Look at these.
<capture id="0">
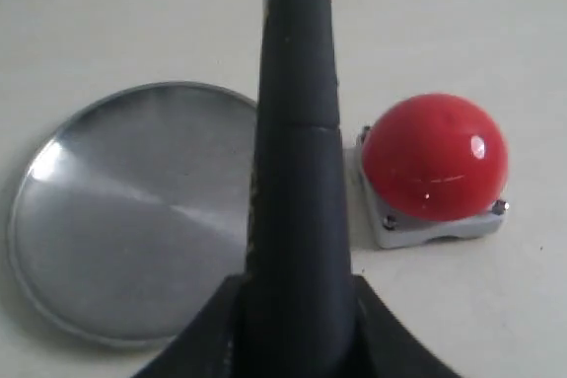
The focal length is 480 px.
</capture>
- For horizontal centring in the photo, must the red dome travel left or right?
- left
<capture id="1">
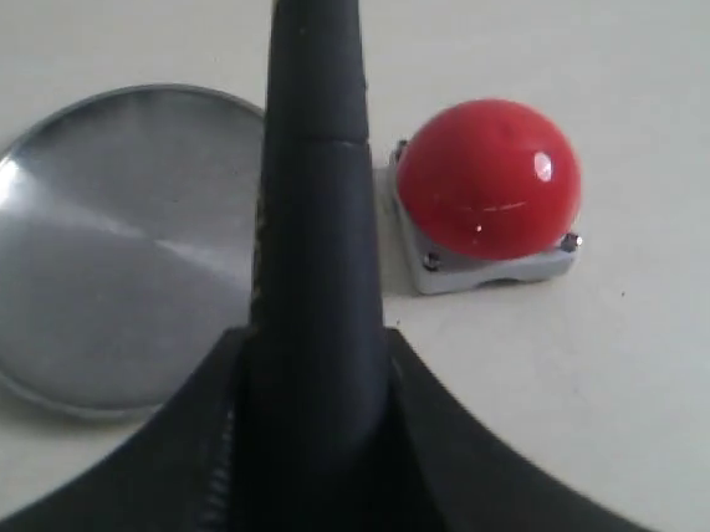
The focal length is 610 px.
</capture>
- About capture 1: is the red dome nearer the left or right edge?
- right
